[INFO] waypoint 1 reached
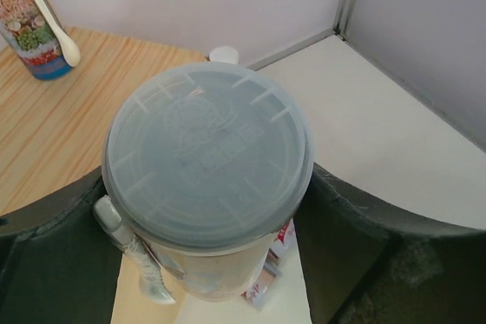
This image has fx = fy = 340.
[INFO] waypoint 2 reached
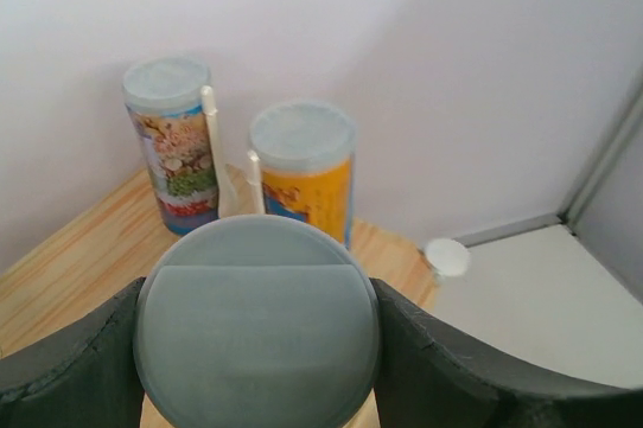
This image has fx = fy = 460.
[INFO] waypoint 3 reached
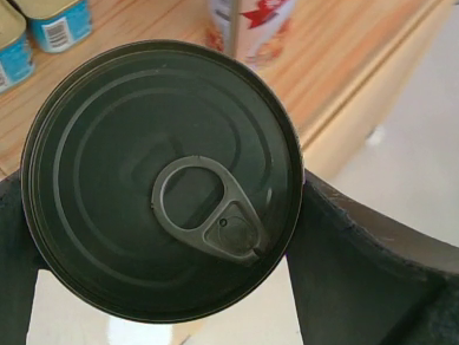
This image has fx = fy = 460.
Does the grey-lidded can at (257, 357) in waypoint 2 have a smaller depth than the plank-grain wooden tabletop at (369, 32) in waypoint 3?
yes

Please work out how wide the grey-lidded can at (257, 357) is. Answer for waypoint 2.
63 mm

